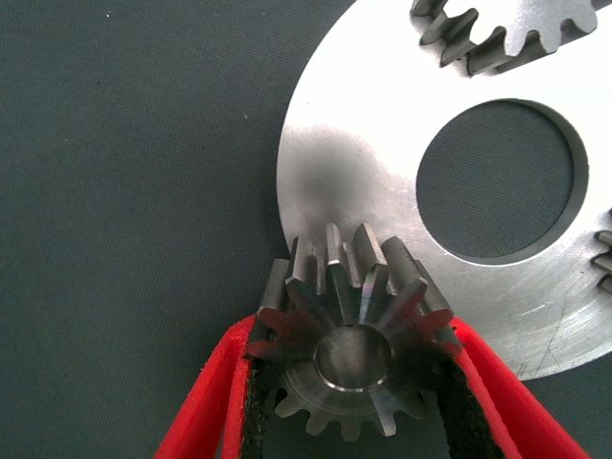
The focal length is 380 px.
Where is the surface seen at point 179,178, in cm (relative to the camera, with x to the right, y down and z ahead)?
(-4.2, -1.7, 12.6)

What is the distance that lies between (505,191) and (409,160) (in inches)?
1.34

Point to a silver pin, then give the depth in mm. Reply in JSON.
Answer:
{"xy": [353, 356], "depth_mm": 78}

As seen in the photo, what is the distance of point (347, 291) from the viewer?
72mm

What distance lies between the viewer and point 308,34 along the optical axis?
113mm

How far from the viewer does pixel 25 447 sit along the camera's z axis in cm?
15.7

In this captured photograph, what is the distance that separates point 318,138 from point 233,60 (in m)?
0.036

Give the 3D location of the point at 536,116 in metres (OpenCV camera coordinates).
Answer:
(0.070, -0.034, 0.112)

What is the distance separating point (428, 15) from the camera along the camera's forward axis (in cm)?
10.1

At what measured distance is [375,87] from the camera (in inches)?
4.27

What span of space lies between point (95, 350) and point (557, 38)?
6.81 inches

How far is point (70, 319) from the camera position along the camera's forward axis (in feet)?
0.468

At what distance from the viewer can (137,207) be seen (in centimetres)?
13.0

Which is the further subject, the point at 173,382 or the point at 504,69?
the point at 173,382

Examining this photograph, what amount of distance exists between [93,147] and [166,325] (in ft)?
0.220

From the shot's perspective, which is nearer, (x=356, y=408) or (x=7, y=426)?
(x=356, y=408)

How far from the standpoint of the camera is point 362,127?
0.365ft

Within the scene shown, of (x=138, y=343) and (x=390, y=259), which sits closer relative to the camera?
(x=390, y=259)
